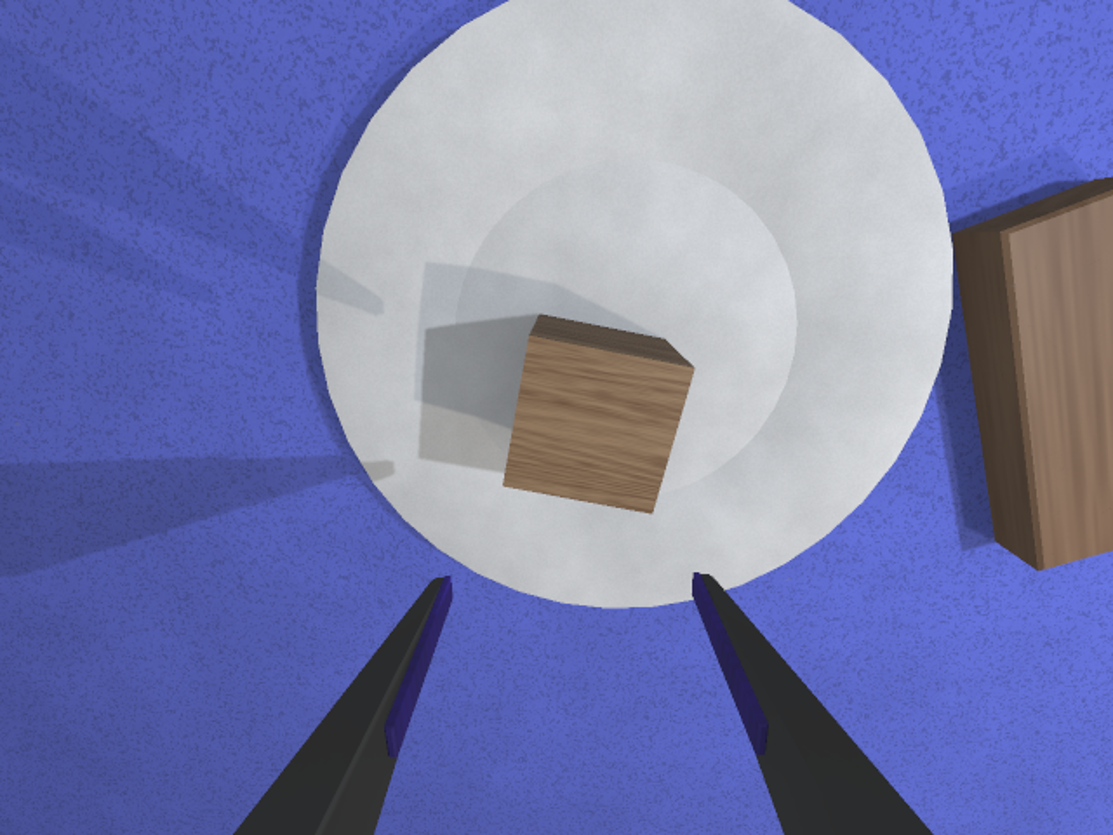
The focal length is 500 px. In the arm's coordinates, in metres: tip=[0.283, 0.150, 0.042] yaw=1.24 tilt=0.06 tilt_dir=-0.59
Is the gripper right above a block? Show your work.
Block: pixel (595, 414)
Where the gripper would land: (571, 460)
Error right in the picture: about 0.008 m
Error up in the picture: about 0.014 m
Picture right, in the arm's axes = (cos(yaw), sin(yaw)) = (cos(1.24), sin(1.24)) = (0.325, 0.946)
Picture up, in the arm's axes = (-sin(yaw), cos(yaw)) = (-0.946, 0.325)
Move = error right * picture right + error up * picture up = 0.008 * (0.325, 0.946) + 0.014 * (-0.946, 0.325) = (-0.011, 0.012) m
Target = tip + move = (0.283, 0.150) + (-0.011, 0.012) = (0.272, 0.162) m
Distance to move = sqrt((-0.011)^2 + 0.012^2) = 0.016 m
Lined up (within 0.02 m)? 0.016 < 0.02, so yes
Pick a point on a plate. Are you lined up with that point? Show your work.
Plate: pixel (647, 225)
Where the gripper would land: (571, 460)
Error right in the picture: about 0.030 m
Error up in the picture: about 0.070 m
Picture right, in the arm's axes = (cos(yaw), sin(yaw)) = (cos(1.24), sin(1.24)) = (0.325, 0.946)
Picture up, in the arm's axes = (-sin(yaw), cos(yaw)) = (-0.946, 0.325)
Move = error right * picture right + error up * picture up = 0.030 * (0.325, 0.946) + 0.070 * (-0.946, 0.325) = (-0.056, 0.051) m
Target = tip + move = (0.283, 0.150) + (-0.056, 0.051) = (0.227, 0.201) m
Distance to move = sqrt((-0.056)^2 + 0.051^2) = 0.076 m
Lined up (within 0.02 m)? 0.076 >= 0.02, so no
